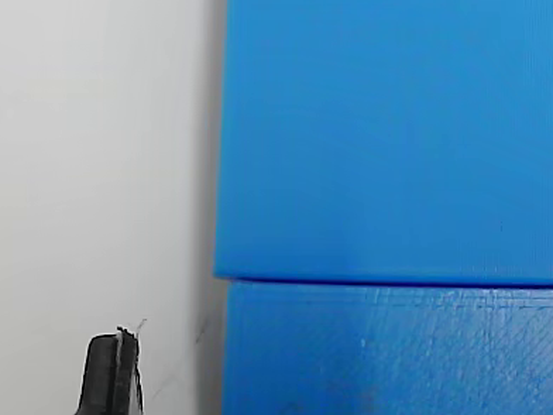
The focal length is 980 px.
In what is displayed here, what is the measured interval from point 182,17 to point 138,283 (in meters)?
0.047

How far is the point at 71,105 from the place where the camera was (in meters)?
0.168

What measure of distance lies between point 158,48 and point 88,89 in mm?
14

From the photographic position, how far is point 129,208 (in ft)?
0.543

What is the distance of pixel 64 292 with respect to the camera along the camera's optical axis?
16.5 centimetres

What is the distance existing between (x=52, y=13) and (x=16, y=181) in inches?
1.23

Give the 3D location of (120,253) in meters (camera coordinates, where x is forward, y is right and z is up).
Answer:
(0.165, -0.026, -0.008)

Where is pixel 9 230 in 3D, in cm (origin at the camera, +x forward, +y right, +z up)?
(16.6, -4.7, -0.4)

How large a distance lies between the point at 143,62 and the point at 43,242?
1.41 inches

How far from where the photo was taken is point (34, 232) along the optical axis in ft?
0.544

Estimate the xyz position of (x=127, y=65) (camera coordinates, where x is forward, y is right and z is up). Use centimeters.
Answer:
(16.8, -2.6, 2.5)

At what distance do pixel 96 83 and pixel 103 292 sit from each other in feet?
0.120

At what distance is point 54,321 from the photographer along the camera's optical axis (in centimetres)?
16.4

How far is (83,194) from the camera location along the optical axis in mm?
166

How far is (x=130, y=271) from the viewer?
164 mm

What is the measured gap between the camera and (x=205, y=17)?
16.8 centimetres

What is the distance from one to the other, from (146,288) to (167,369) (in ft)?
0.046

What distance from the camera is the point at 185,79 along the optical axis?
16.8 centimetres
